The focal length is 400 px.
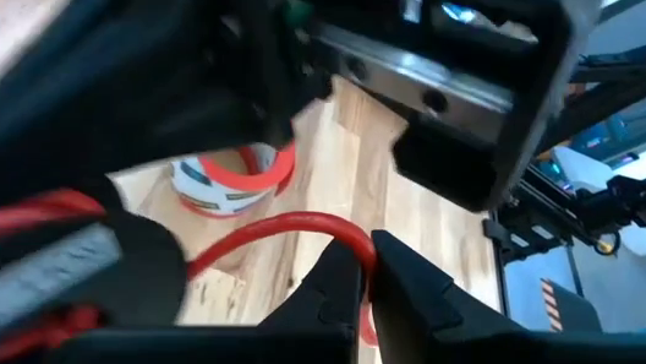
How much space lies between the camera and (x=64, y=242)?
8.5 cm

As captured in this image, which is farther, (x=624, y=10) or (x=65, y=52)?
(x=624, y=10)

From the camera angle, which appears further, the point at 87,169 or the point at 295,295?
the point at 87,169

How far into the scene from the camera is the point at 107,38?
87mm

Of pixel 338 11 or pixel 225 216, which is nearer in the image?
pixel 338 11

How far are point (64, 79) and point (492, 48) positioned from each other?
0.292 feet

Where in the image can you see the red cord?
(327, 222)

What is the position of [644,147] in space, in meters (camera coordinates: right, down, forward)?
(1.665, -0.178, 2.052)

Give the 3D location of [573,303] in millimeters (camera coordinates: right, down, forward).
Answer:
(1339, 648, 2120)

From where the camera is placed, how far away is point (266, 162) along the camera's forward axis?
1.115 ft

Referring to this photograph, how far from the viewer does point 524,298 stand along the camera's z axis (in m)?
1.86

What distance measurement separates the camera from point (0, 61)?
274 mm

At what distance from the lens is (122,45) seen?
8.4 cm

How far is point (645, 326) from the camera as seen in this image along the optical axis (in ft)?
8.30

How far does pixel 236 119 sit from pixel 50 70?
0.04 meters

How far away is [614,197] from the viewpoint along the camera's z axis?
648mm

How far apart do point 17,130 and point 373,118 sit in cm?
44.9

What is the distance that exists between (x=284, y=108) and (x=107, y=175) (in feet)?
0.16
